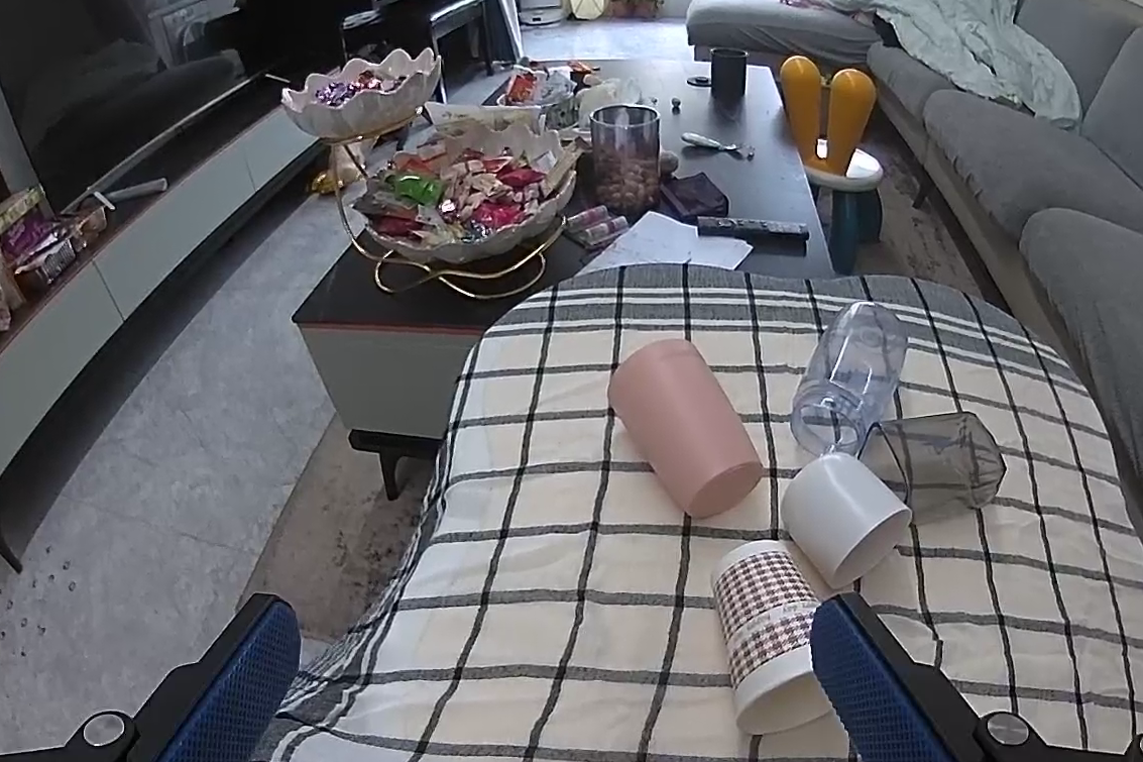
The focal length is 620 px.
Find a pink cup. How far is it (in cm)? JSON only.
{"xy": [665, 396], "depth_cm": 40.0}
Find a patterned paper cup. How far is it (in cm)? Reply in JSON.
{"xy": [766, 601], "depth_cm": 30.1}
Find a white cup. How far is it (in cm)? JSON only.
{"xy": [844, 519], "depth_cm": 32.9}
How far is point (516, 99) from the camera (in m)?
1.092
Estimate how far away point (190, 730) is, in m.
0.065
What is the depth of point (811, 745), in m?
0.294
